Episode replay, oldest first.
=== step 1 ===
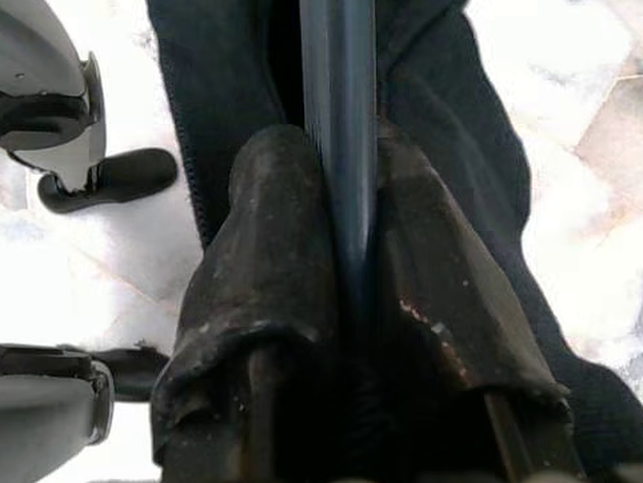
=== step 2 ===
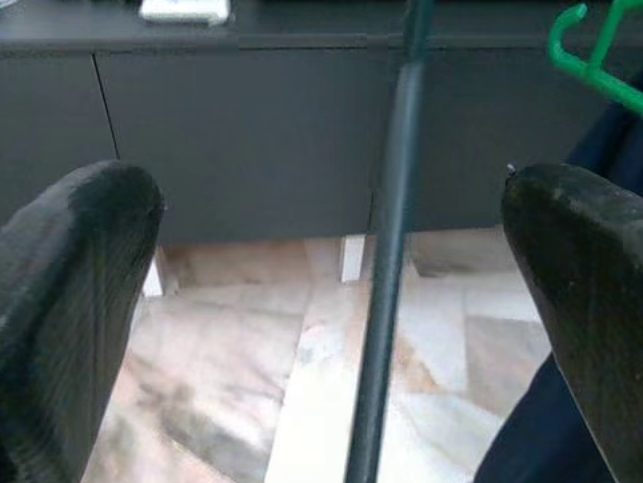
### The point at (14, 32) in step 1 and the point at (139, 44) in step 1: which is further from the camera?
The point at (139, 44) in step 1, I'd say.

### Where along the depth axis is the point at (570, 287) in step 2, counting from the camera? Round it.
It's roughly 3 inches from the lens.

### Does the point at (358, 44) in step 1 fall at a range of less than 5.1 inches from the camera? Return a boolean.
true

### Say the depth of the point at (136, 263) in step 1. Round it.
Close to 30 inches.

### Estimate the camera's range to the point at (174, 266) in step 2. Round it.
The depth is 47 inches.

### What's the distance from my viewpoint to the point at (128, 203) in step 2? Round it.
Its depth is about 3 inches.

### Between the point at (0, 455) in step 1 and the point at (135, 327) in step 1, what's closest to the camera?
Should be the point at (0, 455) in step 1.

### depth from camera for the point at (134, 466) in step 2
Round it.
Approximately 34 inches.

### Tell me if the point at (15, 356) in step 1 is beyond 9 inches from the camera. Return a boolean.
true

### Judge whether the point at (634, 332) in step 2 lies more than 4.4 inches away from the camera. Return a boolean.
false

